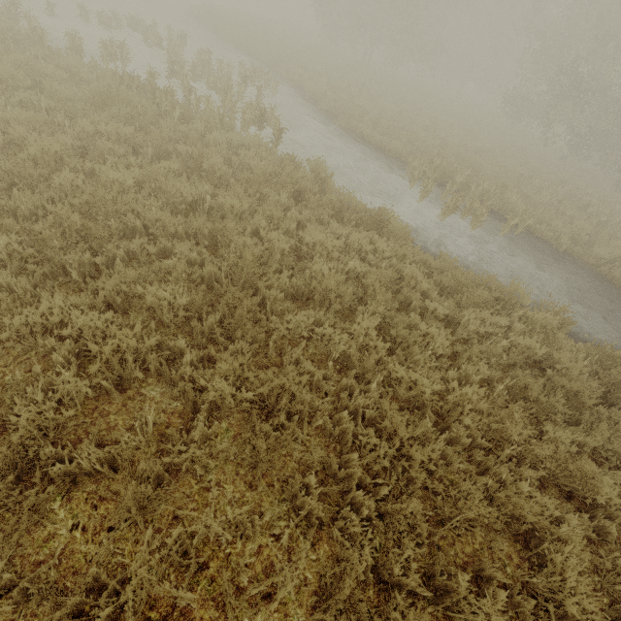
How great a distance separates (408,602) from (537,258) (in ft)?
32.7

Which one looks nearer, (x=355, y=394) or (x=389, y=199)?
(x=355, y=394)

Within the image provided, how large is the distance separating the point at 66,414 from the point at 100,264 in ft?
6.96

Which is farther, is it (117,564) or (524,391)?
(524,391)

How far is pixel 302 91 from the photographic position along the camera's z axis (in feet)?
53.0

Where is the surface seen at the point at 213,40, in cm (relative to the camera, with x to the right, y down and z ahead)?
(-603, -1689, 1941)

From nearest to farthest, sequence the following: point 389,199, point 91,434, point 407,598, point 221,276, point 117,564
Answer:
point 117,564 → point 407,598 → point 91,434 → point 221,276 → point 389,199

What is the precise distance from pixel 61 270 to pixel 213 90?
11114 mm

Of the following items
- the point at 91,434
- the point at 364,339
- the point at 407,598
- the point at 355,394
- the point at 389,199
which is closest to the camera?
the point at 407,598

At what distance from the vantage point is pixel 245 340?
3.92 m

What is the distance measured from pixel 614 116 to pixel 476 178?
38.5 ft

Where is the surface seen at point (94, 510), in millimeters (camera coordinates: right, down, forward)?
(-1835, 1703, 2639)

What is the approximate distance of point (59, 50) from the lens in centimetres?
864

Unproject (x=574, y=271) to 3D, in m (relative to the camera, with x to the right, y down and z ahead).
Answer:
(8.15, -1.21, 9.57)

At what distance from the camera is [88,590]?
2.32 m

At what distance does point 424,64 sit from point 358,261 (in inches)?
1220

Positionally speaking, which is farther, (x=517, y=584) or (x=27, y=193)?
(x=27, y=193)

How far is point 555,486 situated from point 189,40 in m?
24.7

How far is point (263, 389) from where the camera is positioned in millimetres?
3268

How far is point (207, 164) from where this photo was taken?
6859 mm

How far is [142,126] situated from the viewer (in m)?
7.34

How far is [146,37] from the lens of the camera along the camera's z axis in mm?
13938

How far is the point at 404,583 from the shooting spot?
106 inches
